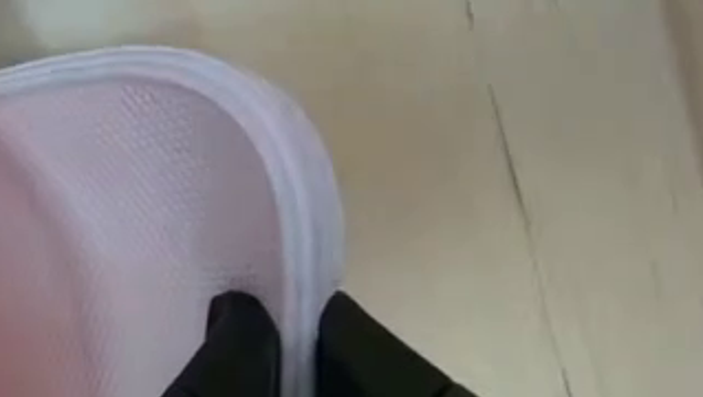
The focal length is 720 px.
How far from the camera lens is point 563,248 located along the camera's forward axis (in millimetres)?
158

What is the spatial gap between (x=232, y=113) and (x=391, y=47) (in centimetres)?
4.4

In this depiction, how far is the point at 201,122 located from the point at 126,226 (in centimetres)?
2.7

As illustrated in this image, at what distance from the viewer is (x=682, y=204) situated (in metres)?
0.15

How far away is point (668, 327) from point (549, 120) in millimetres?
53

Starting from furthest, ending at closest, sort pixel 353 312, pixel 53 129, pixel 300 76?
pixel 300 76, pixel 53 129, pixel 353 312

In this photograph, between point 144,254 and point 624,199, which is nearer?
point 144,254

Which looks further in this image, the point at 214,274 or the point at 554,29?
the point at 554,29

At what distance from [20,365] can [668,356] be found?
136mm

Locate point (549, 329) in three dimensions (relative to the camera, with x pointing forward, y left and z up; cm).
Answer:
(16.4, -4.2, -2.9)

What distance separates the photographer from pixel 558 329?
16.4cm

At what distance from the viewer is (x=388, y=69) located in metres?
0.15

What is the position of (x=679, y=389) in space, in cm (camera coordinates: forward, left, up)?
(16.9, -7.0, -4.2)

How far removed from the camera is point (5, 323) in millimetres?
129

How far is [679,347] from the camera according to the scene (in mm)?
165

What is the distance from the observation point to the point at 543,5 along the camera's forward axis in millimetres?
143

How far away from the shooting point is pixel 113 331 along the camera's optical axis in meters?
0.13

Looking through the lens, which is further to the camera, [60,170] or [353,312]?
[60,170]

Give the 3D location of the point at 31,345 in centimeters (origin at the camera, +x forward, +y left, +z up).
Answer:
(13.1, 6.3, -2.9)

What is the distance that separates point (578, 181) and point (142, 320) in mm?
91

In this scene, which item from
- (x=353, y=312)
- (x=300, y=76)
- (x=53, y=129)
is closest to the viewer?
(x=353, y=312)

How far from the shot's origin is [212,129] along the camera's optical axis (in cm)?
11.5

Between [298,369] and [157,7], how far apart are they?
0.09m
